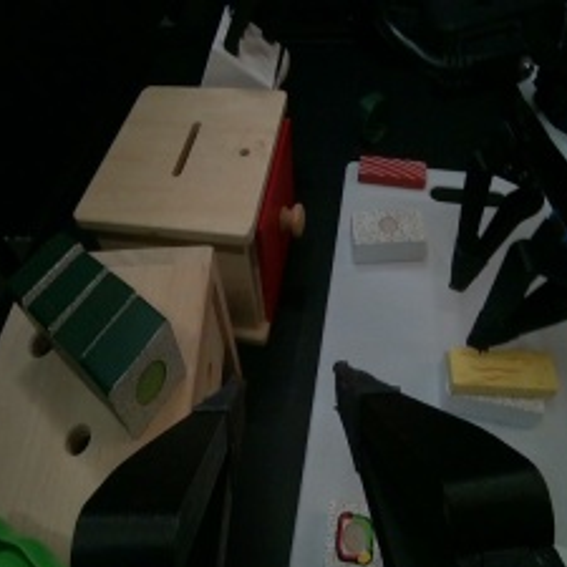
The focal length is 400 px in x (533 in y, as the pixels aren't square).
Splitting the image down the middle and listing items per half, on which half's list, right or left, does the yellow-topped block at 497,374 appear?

right

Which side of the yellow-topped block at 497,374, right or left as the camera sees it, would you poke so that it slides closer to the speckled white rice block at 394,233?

right

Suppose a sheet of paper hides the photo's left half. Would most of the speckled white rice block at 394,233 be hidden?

no

